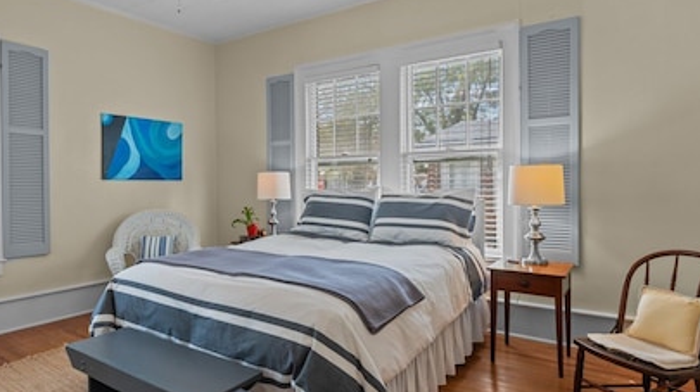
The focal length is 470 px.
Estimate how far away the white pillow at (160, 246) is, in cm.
442.6
